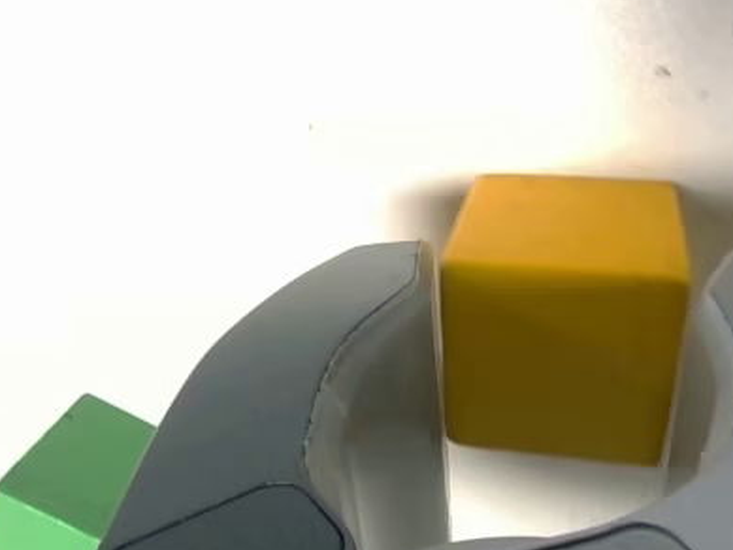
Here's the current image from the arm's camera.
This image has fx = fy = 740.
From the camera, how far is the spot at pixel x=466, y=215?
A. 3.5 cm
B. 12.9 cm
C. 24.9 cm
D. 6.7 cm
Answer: B. 12.9 cm
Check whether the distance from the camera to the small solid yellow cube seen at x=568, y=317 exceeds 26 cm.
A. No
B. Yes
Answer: A. No
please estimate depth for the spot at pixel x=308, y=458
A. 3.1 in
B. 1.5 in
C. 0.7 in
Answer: A. 3.1 in
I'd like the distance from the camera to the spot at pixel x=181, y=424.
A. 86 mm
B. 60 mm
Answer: A. 86 mm
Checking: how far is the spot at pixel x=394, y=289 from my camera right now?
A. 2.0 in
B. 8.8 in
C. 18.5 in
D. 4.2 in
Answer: D. 4.2 in
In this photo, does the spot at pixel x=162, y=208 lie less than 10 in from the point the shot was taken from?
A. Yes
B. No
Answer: A. Yes
